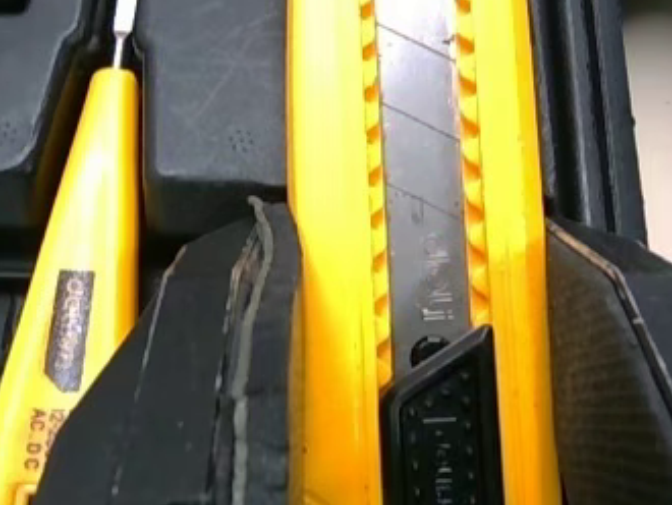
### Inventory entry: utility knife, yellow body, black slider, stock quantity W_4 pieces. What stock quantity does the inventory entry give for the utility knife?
The entry gives a stock quantity of W_4 pieces.

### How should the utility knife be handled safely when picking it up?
Grip it by the handle sides, keep clear of the blade, and make sure the blade is fully retracted before moving it.

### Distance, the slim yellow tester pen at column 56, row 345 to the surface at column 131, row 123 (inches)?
1.3 inches.

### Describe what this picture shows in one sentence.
Two dark gripper fingers are positioned on either side of a yellow utility knife with a black slider, with a slim yellow tester to the left, above a black moulded tool case.

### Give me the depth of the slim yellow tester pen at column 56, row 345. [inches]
4.0 inches.

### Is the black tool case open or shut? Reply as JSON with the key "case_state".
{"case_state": "open"}

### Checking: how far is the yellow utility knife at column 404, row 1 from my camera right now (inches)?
4.0 inches.

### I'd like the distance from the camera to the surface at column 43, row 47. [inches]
4.4 inches.

